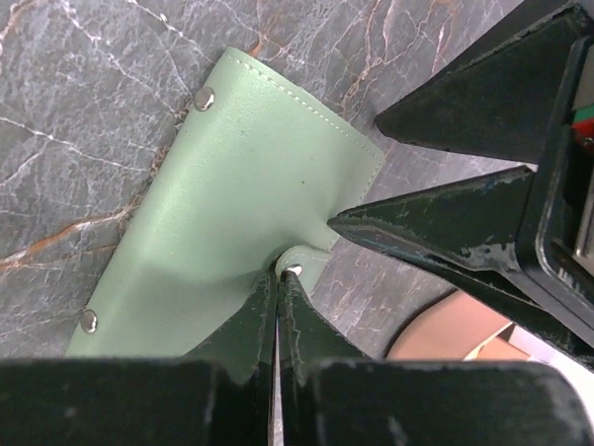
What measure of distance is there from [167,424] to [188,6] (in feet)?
0.355

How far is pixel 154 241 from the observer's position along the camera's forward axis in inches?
4.91

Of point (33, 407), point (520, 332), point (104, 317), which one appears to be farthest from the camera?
point (520, 332)

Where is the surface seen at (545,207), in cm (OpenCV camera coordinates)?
(4.6, -0.3, 8.2)

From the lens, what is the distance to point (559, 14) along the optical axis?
11.4 centimetres

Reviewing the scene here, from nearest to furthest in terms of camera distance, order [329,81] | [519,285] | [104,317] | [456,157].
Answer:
[519,285] → [104,317] → [329,81] → [456,157]

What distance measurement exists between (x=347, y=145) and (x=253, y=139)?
1.51 inches

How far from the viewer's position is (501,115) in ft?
0.474

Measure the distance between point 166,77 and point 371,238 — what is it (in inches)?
3.14

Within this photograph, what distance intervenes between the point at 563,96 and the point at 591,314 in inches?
1.80

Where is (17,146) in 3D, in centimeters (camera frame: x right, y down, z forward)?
(-6.6, -1.8, 10.1)

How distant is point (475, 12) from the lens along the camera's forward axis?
184mm

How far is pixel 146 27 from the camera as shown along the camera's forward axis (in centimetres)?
10.7

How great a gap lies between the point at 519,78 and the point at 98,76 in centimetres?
11.7

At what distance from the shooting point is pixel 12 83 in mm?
95

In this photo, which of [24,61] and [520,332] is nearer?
[24,61]

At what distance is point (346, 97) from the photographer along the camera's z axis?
16.1 cm

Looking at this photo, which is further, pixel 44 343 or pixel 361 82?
pixel 361 82

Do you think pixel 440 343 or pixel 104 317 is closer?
pixel 104 317

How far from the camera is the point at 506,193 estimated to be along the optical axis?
0.303ft

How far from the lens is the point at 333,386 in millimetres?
32

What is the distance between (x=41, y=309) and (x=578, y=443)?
0.133 meters

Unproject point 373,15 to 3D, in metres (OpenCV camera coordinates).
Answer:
(0.026, -0.071, 0.151)
